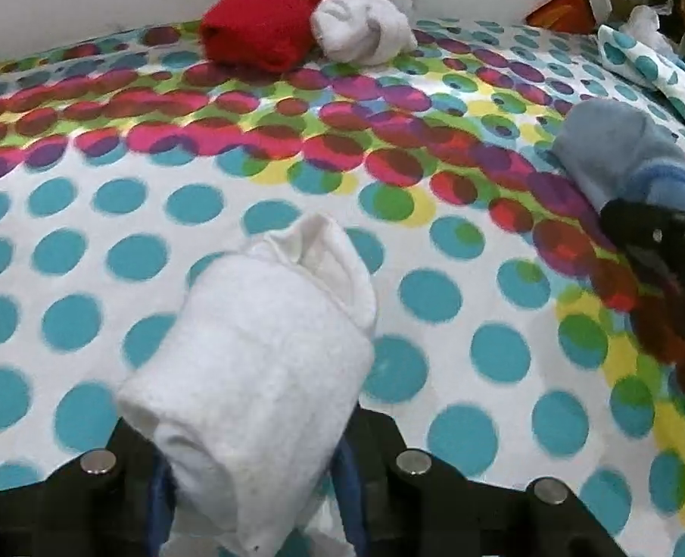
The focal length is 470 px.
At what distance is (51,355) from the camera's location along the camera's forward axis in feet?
0.444

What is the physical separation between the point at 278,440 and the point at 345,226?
0.407 ft

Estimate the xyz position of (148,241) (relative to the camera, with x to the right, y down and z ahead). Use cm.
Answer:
(-7.6, -1.4, 17.2)

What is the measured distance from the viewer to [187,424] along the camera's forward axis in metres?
0.067

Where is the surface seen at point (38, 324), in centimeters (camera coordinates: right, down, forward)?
(-10.8, 1.9, 14.1)

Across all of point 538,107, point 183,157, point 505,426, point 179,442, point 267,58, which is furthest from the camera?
point 538,107

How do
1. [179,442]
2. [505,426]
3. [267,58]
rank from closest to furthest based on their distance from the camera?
[179,442] < [505,426] < [267,58]

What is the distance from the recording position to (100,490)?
0.212 feet

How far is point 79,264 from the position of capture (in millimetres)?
160

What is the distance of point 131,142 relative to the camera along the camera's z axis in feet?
0.687

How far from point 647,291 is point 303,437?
0.188m

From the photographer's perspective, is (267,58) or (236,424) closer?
(236,424)

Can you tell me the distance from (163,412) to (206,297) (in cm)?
2.9

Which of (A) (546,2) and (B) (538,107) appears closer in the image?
(B) (538,107)

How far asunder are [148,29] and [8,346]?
265 mm

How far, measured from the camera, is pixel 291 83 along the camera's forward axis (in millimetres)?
257

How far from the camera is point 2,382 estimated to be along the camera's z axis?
0.409 ft

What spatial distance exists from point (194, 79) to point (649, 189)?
0.256 metres

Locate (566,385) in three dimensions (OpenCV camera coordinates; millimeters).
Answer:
(84, 40, 155)

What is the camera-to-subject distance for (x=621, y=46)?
1.049 ft

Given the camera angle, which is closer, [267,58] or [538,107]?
[267,58]

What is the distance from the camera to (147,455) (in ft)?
0.245

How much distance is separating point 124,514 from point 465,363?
4.78 inches
